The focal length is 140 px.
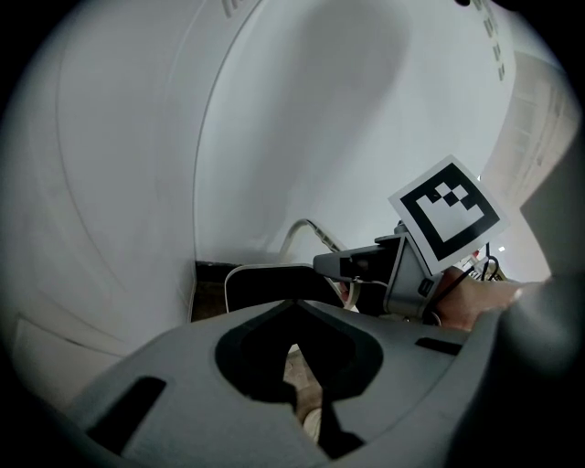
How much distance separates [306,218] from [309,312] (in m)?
0.26

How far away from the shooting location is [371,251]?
11.0cm

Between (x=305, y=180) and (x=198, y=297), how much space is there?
17.12 inches

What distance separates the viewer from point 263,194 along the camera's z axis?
25.8cm

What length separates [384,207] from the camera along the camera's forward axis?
364 mm

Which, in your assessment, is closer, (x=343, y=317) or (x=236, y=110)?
(x=343, y=317)

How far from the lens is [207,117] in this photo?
14.5 centimetres

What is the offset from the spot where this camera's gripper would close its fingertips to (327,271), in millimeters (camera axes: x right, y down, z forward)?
(35, -9, 45)

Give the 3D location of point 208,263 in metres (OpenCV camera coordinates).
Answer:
(-0.229, 0.084, 0.348)

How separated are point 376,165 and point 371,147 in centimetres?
4.8

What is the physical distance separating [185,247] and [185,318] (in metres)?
0.19

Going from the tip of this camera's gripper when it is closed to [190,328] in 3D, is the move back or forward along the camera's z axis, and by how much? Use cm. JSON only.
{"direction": "back", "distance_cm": 5.3}

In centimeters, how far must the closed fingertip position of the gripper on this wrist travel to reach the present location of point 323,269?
6.2

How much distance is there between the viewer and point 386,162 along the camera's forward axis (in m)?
0.26

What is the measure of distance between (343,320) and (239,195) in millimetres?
250

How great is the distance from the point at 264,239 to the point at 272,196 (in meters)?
0.12

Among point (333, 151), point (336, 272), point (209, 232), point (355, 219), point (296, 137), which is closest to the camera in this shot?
point (336, 272)

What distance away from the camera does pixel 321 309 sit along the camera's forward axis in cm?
8.5

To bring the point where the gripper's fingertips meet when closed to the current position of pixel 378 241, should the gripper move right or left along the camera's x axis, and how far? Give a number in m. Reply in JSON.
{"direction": "right", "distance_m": 0.065}

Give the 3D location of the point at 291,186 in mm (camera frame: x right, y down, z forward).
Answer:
(1, -92, 261)

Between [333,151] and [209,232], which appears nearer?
[333,151]

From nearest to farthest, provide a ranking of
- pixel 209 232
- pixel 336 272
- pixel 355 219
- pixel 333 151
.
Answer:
pixel 336 272 → pixel 333 151 → pixel 209 232 → pixel 355 219

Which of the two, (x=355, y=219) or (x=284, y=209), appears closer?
(x=284, y=209)

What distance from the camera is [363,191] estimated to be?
30.7 cm

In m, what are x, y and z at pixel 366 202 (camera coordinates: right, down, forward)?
(0.203, -0.084, 0.336)

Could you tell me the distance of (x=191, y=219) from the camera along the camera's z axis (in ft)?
0.78

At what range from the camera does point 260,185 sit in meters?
0.24
